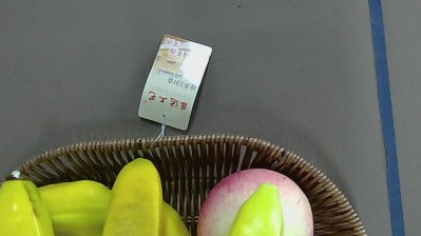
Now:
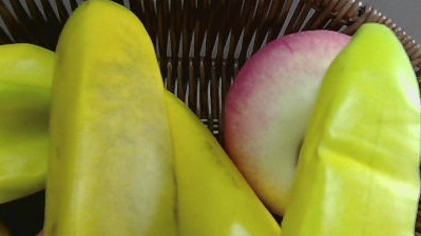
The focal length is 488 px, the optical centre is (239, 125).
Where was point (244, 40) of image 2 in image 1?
[217, 168]
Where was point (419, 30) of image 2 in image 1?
[343, 149]
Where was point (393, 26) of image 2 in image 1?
[304, 163]
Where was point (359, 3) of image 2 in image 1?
[281, 149]
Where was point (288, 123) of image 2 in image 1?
out of view
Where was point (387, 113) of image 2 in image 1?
out of view
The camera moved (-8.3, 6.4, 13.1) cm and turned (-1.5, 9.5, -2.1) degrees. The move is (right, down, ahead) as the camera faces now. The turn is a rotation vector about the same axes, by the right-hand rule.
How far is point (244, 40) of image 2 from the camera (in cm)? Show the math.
In image 1: (217, 168)
Lens distortion: small
With the camera's turn undone = (217, 168) rotated by (1.5, -9.5, 2.1) degrees = (133, 154)
Shift in y = 154 − 40 = 114 px
Pixels from centre = 154 − 125 = 29 px
Depth = (focal length × move down − pixels from centre × move ahead) / shift = (488 × 6.4 − 29 × 13.1) / 114 = (3123.2 − 379.9) / 114 = 2743.3 / 114 = 24.1 cm
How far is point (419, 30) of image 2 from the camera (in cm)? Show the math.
In image 1: (343, 149)
Lens distortion: small
With the camera's turn undone = (343, 149) rotated by (1.5, -9.5, 2.1) degrees = (260, 138)
Shift in x = 260 − 419 = -159 px
Pixels from centre = 260 − 239 = 21 px
Depth = (focal length × move right − pixels from centre × move ahead) / shift = (488 × (-8.3) − 21 × 13.1) / (-159) = (-4050.4 − 275.1) / (-159) = -4325.5 / (-159) = 27.2 cm
